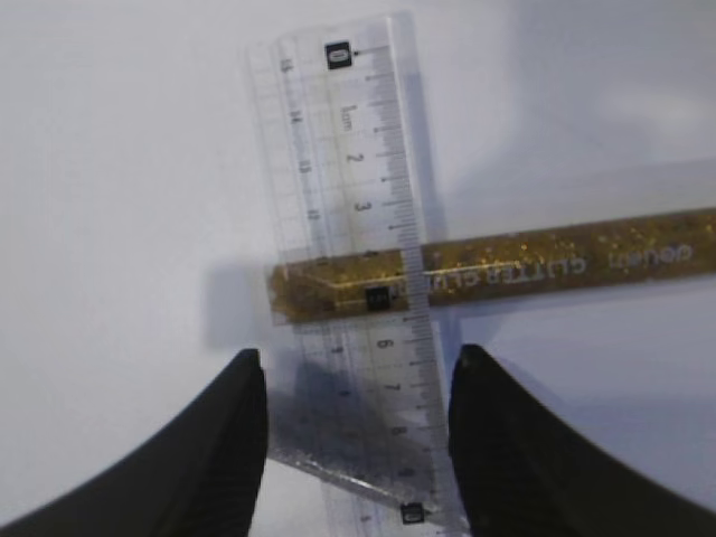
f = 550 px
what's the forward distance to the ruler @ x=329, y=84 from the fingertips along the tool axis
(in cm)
1.7 cm.
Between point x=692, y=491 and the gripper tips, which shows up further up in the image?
The gripper tips.
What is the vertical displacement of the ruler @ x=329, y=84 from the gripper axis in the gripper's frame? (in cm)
5.7 cm up.
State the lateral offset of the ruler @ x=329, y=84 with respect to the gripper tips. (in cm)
0.5 cm to the left.
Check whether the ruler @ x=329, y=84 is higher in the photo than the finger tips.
Yes.
